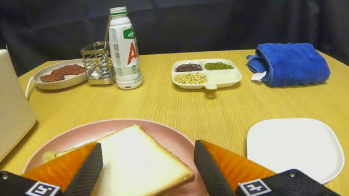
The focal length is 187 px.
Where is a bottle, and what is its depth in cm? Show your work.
Location: (124, 50)
Edge pixels: (110, 50), (137, 46)
Apparent size = √((137 - 110)² + (50 - 46)²) = 27 px
Real size ≈ 6.3 cm
Depth = focal length × real size / apparent size = 187 × 6.3 / 27 = 43.6 cm
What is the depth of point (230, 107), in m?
0.31
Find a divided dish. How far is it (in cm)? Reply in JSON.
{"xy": [206, 74], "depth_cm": 43.1}
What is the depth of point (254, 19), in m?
0.67
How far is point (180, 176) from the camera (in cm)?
12.7
